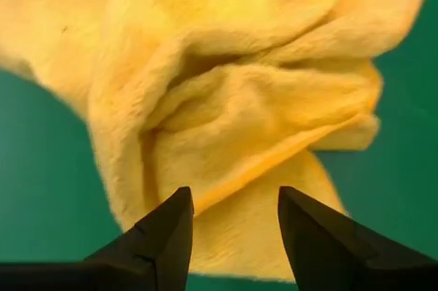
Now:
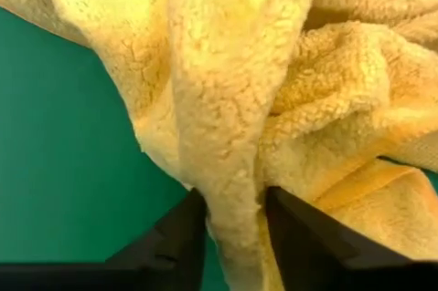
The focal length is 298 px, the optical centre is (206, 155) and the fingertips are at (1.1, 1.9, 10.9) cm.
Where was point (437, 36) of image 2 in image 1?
[301, 58]
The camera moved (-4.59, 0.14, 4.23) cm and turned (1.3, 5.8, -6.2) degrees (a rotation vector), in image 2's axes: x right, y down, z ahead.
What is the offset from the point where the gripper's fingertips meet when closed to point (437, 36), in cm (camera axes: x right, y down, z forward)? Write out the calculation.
Match in image 1: (301, 58)
Lens distortion: small
Without the rotation = (301, 58) rotated by (-1.3, -5.8, 6.2) degrees = (277, 77)
Shift in x = 277 − 437 = -160 px
Pixels from centre = 277 − 206 = 71 px
Depth = (focal length × move right − pixels from centre × move ahead) ÷ shift = (298 × (-4.59) − 71 × 4.23) ÷ (-160) = (-1367.82 − 300.33) ÷ (-160) = -1668.15 ÷ (-160) = 10.4 cm
Right of the camera = (x − centre x) × depth ÷ focal length = (437 − 206) × 10.4 ÷ 298 = 8.1 cm
Down from the camera = (y − centre y) × depth ÷ focal length = (36 − 155) × 10.4 ÷ 298 = -4.2 cm
Offset = (right, down, depth) − fingertips = (8.1, -4.2, 10.4) − (1.1, 1.9, 10.9) = (7.0, -6.1, -0.5) cm
Between the fingers? no
